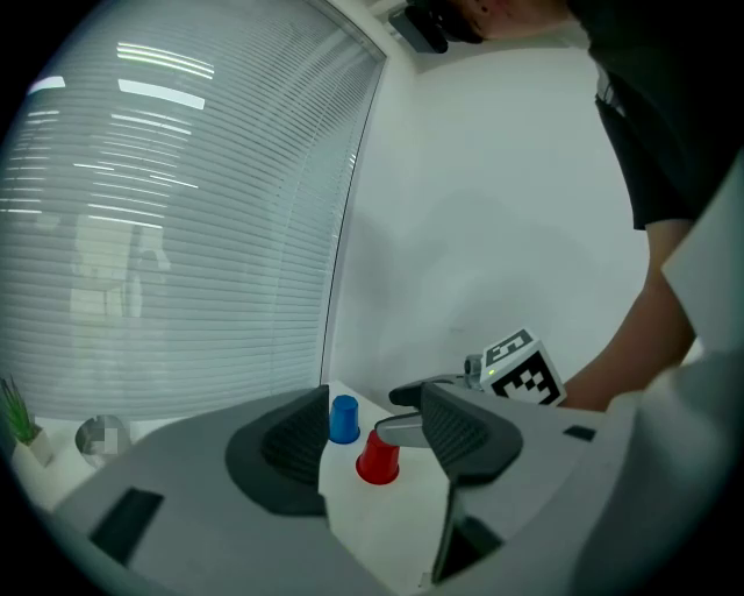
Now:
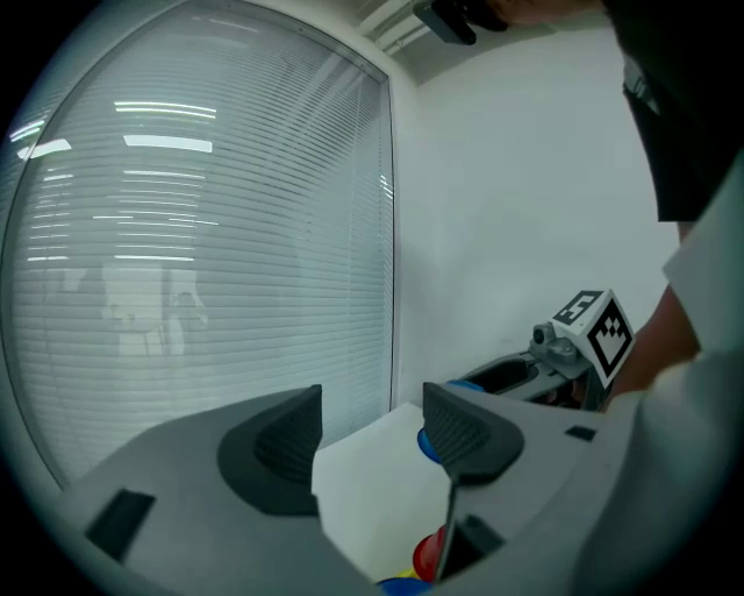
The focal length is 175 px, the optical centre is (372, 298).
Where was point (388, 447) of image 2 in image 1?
hidden
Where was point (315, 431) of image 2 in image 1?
on the gripper
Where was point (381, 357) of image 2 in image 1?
[316, 326]
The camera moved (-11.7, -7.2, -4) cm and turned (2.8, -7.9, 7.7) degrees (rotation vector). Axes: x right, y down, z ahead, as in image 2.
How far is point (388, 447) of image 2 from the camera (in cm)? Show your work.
In image 1: hidden, so can't triangulate
Depth by eye ~ 35.3 cm
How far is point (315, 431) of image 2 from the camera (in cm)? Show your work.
In image 1: it moves with the camera, so can't triangulate
Depth by eye ~ 8.2 cm
